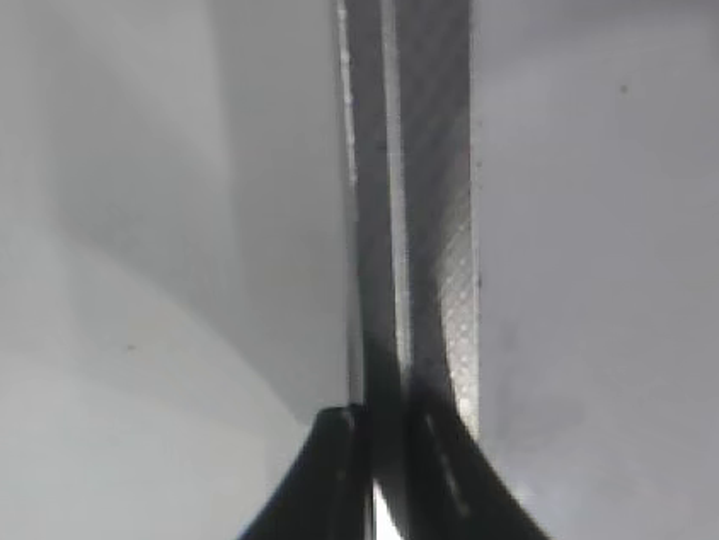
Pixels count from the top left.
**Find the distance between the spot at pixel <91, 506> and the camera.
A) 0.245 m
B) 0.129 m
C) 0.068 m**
B

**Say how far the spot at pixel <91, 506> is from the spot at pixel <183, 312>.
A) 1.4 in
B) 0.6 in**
A

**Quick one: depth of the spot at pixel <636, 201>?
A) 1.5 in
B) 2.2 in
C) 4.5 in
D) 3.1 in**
C

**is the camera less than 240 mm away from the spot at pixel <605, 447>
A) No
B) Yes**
B

